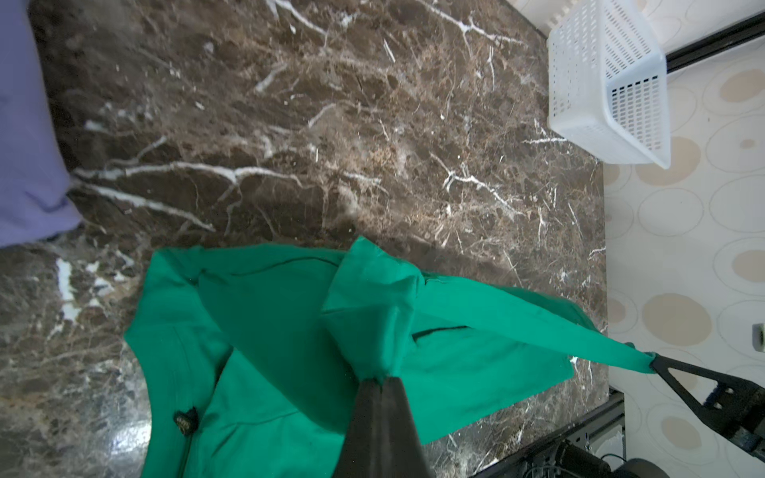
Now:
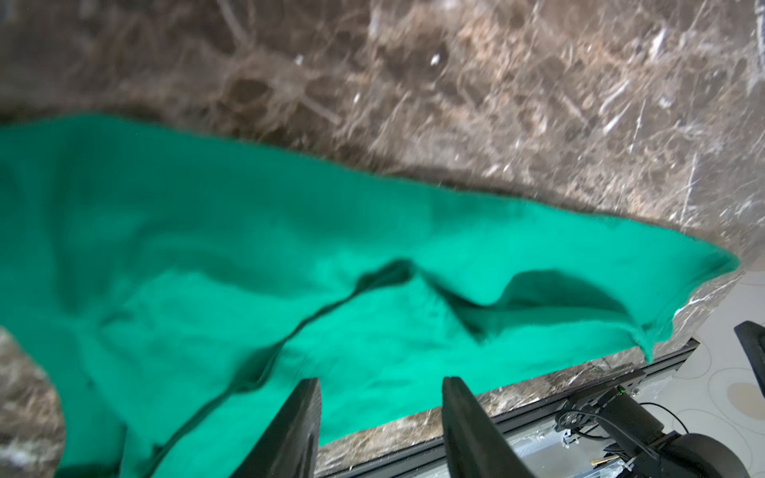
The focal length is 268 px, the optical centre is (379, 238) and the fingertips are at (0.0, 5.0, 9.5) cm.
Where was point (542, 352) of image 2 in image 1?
[471, 396]
